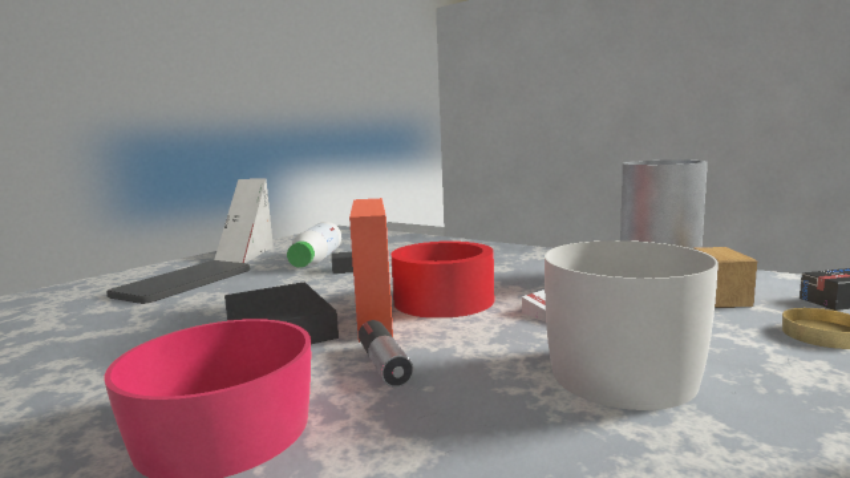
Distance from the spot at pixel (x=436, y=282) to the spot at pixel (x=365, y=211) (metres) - 0.09 m
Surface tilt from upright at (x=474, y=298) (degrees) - 0 degrees
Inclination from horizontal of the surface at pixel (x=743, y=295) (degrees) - 90 degrees
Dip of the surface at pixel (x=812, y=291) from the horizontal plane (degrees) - 90 degrees
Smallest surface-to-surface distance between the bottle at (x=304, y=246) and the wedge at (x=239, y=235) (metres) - 0.07 m
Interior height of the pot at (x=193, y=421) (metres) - 0.04 m
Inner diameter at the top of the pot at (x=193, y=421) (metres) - 0.10 m
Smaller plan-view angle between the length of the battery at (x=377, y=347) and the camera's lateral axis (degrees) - 71 degrees
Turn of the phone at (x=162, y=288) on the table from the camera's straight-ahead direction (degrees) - 28 degrees
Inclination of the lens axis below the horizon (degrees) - 11 degrees
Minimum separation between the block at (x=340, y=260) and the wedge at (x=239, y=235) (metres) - 0.13 m
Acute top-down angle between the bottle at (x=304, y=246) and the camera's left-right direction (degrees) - 84 degrees
